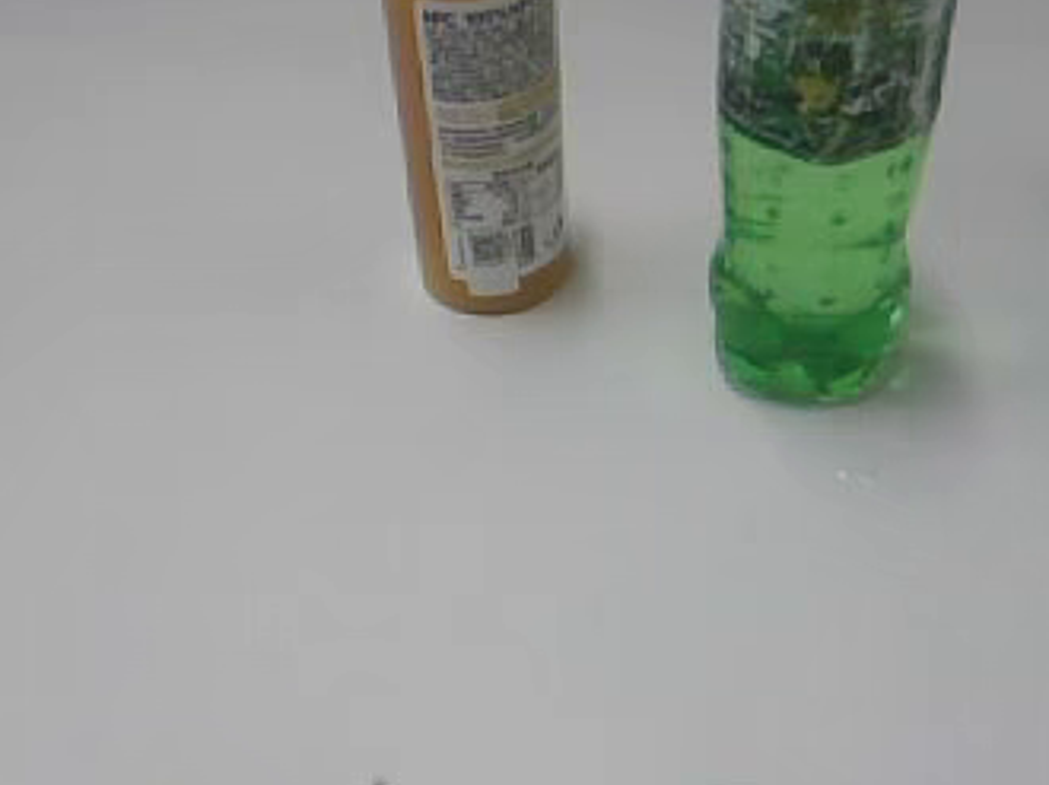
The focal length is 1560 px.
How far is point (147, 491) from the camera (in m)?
0.471
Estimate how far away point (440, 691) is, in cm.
41.4
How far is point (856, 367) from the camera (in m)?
0.462
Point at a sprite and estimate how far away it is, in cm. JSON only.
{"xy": [837, 135], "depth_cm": 39.3}
